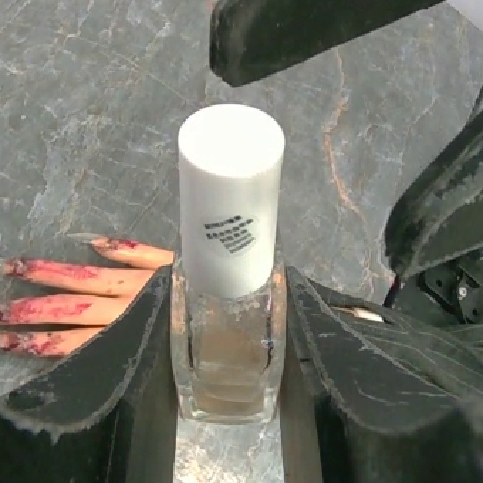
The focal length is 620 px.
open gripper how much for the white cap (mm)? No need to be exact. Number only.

14

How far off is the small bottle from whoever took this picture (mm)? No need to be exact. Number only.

102

